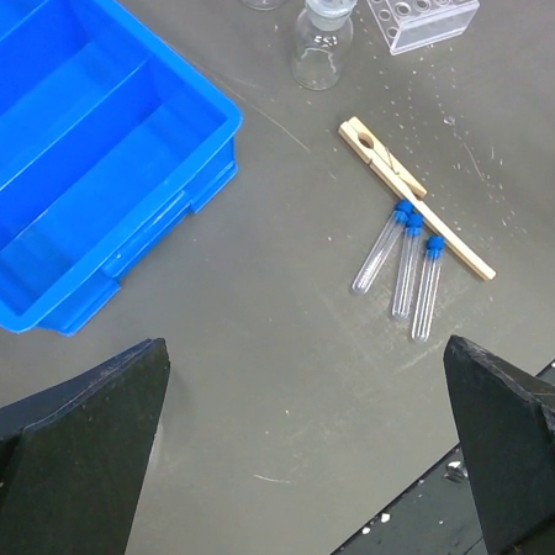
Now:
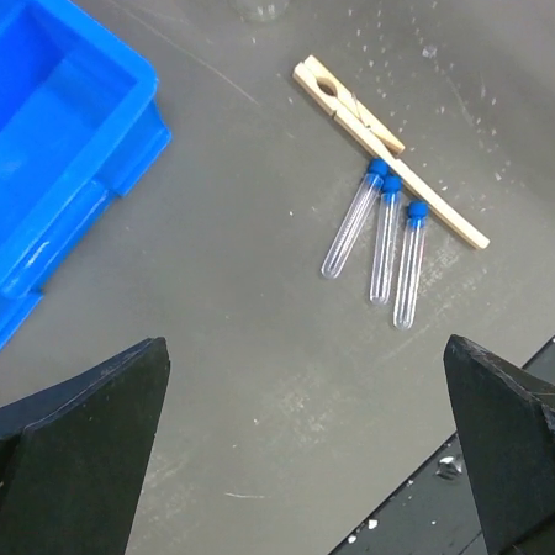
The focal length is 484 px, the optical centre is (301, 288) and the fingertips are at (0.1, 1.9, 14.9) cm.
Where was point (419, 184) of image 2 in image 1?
[438, 222]
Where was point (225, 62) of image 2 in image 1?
[285, 117]
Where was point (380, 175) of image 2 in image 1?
[405, 213]
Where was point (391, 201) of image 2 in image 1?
[414, 235]
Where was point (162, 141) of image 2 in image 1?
[230, 172]
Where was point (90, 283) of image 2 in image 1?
[159, 281]
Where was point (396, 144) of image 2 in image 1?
[420, 189]
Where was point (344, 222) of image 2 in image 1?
[373, 249]
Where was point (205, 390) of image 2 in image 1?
[245, 381]
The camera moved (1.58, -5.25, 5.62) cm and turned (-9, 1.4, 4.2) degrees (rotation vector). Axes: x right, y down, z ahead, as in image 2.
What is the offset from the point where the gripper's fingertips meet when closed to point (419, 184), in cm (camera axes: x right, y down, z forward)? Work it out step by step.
Same point in image 1: (438, 222)
Lens distortion: small
Corrected for the turn = (438, 222) rotated by (9, -1.4, -4.2) degrees = (422, 133)
Shift in y = 133 - 184 = -51 px
Pixels from centre = 133 - 288 = -155 px
Depth = (focal length × move down - pixels from centre × move ahead) / shift = (484 × (-5.25) - (-155) × 5.62) / (-51) = (-2541 - (-871.1)) / (-51) = -1669.9 / (-51) = 32.7 cm
Right of the camera = (x - centre x) × depth / focal length = (419 - 301) × 32.7 / 484 = 8.0 cm
Down from the camera = (y - centre y) × depth / focal length = (184 - 288) × 32.7 / 484 = -7.0 cm
Offset = (right, down, depth) - fingertips = (8.0, -7.0, 32.7) - (0.1, 1.9, 14.9) = (7.9, -8.9, 17.8) cm
Between the fingers? no
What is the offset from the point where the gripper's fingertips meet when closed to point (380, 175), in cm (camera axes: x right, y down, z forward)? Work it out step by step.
Same point in image 1: (405, 213)
Lens distortion: small
Corrected for the turn = (405, 213) rotated by (9, -1.4, -4.2) degrees = (388, 126)
Shift in y = 126 - 175 = -49 px
Pixels from centre = 126 - 288 = -162 px
Depth = (focal length × move down - pixels from centre × move ahead) / shift = (484 × (-5.25) - (-162) × 5.62) / (-49) = (-2541 - (-910.44)) / (-49) = -1630.56 / (-49) = 33.3 cm
Right of the camera = (x - centre x) × depth / focal length = (380 - 301) × 33.3 / 484 = 5.4 cm
Down from the camera = (y - centre y) × depth / focal length = (175 - 288) × 33.3 / 484 = -7.8 cm
Offset = (right, down, depth) - fingertips = (5.4, -7.8, 33.3) - (0.1, 1.9, 14.9) = (5.3, -9.7, 18.4) cm
Between the fingers? no
